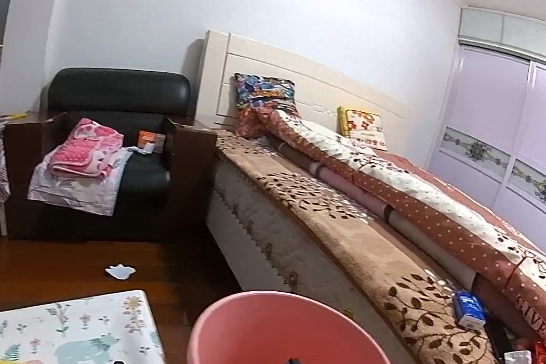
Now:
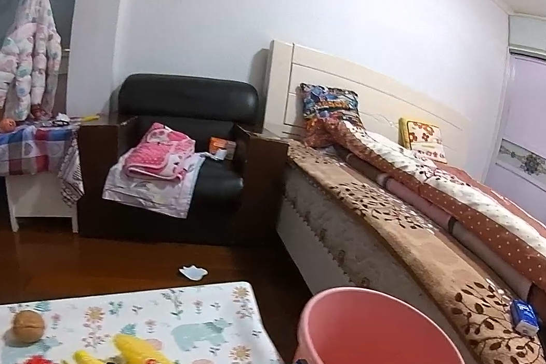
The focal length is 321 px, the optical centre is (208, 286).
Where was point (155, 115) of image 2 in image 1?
[84, 110]
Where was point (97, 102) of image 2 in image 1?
[27, 99]
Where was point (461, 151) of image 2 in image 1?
[402, 139]
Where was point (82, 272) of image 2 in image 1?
[10, 277]
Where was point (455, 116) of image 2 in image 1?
[397, 104]
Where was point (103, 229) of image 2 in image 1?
[31, 231]
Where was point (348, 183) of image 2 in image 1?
[278, 173]
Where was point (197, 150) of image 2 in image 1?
[125, 144]
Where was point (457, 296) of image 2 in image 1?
[391, 290]
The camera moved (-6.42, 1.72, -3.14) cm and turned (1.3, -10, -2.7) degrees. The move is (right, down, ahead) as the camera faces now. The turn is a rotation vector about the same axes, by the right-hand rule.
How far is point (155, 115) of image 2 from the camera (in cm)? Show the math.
Same point in image 1: (84, 110)
Lens distortion: too large to triangulate
Depth by eye ≈ 158.2 cm
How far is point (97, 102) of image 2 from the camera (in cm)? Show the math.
Same point in image 1: (27, 99)
Lens distortion: too large to triangulate
Depth by eye ≈ 161.7 cm
